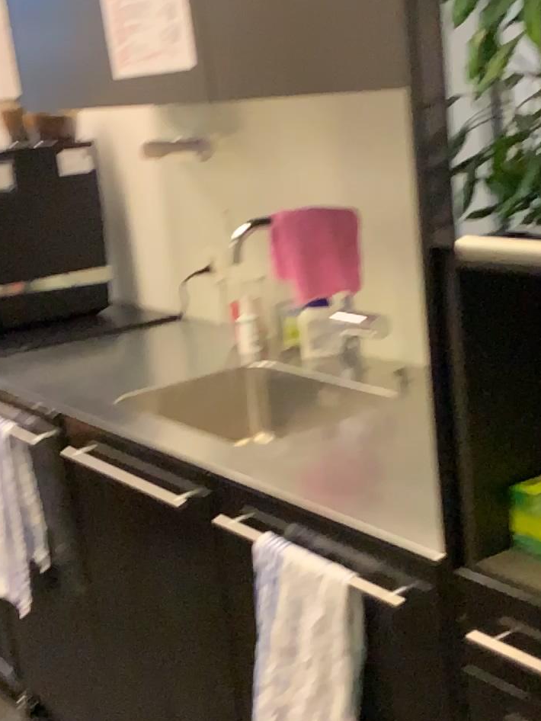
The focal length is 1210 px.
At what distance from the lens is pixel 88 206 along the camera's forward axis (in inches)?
123

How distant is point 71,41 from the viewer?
2544 mm

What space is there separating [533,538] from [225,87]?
104 centimetres

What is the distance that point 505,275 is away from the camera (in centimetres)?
135

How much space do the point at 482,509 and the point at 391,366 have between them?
0.94 m

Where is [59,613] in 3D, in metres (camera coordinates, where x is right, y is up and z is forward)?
(-0.47, -0.56, 2.72)

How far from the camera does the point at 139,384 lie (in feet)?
8.09

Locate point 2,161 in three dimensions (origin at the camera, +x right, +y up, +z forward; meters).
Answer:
(-0.66, 0.49, 3.05)

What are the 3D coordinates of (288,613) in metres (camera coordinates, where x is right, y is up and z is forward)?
(0.03, -0.36, 1.71)

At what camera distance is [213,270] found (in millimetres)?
3016

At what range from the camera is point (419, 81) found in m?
1.64

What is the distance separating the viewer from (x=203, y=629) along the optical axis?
2088mm

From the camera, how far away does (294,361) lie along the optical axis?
258cm

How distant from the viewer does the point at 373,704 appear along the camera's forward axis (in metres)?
1.67
